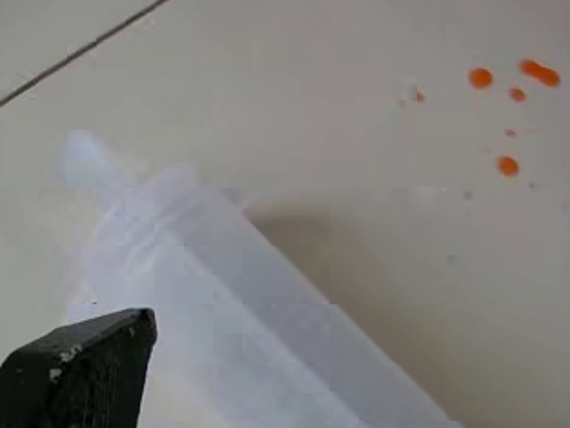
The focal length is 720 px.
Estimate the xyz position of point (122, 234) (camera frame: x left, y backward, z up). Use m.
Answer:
(0.042, -0.190, -0.006)

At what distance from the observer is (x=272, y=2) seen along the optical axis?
23.5 cm

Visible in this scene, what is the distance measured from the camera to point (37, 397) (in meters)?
0.07

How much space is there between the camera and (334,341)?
0.606ft

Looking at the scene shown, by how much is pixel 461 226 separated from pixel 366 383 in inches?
2.27

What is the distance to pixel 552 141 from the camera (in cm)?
22.8

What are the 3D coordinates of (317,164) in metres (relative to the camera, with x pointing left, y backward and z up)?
(-0.010, -0.210, 0.014)

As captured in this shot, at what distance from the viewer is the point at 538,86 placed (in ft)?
0.78

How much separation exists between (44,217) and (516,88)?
5.95 inches

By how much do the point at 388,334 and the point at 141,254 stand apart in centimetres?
6.8

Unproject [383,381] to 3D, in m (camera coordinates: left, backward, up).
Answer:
(-0.026, -0.182, -0.044)

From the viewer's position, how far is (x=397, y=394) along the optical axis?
0.594 ft

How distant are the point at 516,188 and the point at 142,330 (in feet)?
0.49

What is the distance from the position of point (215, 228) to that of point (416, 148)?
0.222 ft

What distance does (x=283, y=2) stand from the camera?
0.23 m

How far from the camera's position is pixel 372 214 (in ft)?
0.67

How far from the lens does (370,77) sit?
8.96 inches

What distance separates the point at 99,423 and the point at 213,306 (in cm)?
10.3
